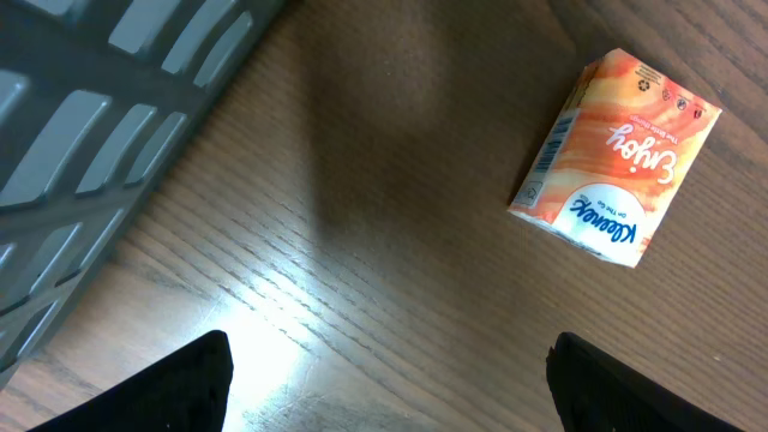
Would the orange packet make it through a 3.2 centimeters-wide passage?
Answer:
no
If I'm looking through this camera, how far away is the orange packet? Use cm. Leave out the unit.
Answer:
15.3
